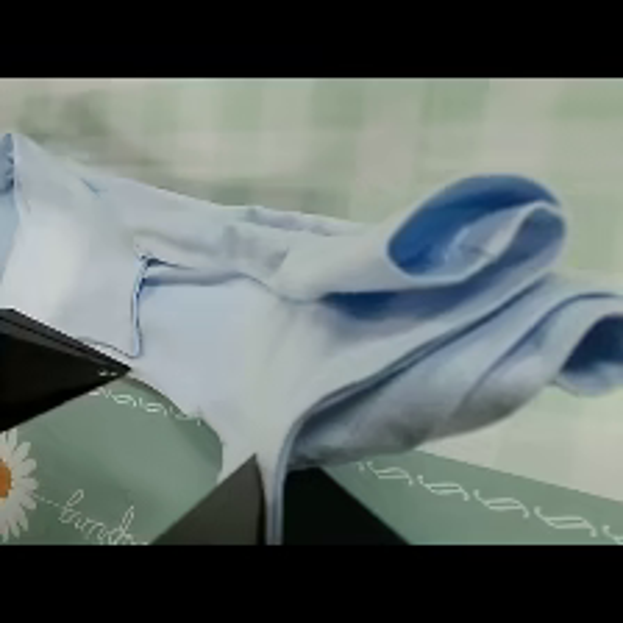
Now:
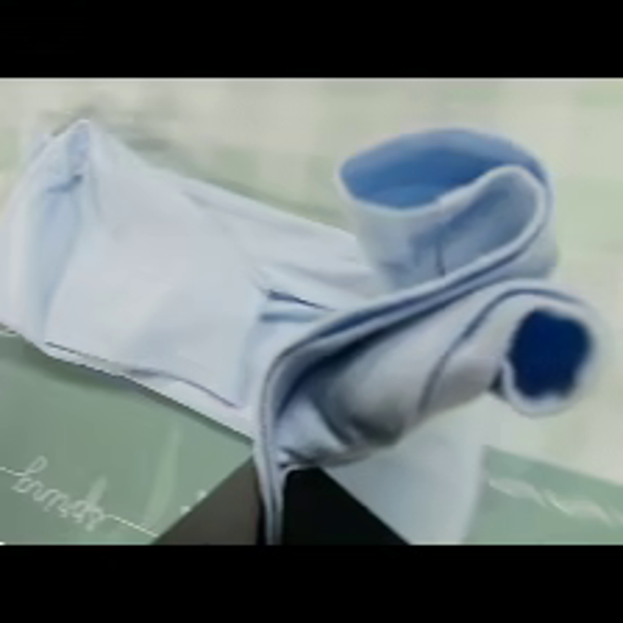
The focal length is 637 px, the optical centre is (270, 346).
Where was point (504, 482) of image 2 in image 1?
[484, 495]
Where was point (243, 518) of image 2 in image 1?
on the gripper
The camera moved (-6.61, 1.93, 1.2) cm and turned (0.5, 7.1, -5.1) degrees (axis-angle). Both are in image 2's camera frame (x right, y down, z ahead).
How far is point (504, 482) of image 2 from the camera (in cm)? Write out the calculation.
Same point in image 1: (484, 495)
Lens distortion: small
With the camera's turn undone = (484, 495) rotated by (-0.5, -7.1, 5.1) degrees = (386, 511)
Disparity in x = 386 - 504 = -118 px
Pixels from centre = 386 - 270 = 116 px
Depth = (focal length · move right - pixels from centre · move ahead) / disparity = (637 · (-6.61) - 116 · 1.2) / (-118) = (-4210.57 - 139.2) / (-118) = -4349.77 / (-118) = 36.9 cm
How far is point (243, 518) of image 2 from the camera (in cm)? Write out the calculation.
Same point in image 1: it moves with the camera, so can't triangulate
Depth by eye ≈ 14.4 cm
